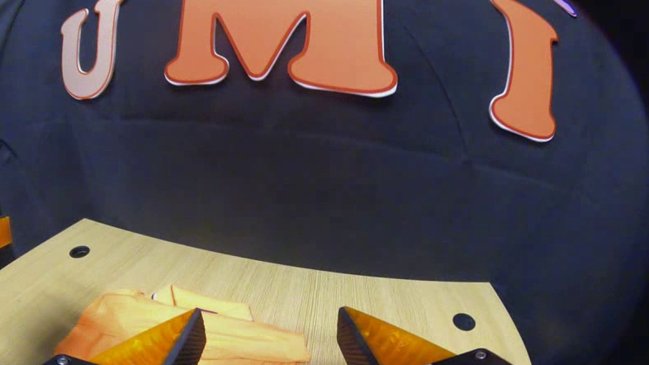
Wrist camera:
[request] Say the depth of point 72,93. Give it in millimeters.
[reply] 350
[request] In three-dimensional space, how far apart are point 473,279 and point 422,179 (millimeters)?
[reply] 301
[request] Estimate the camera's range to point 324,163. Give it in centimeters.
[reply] 38.8
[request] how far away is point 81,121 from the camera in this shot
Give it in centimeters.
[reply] 37.8
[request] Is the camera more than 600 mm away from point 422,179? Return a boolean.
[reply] False
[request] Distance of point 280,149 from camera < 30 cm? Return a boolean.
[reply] False
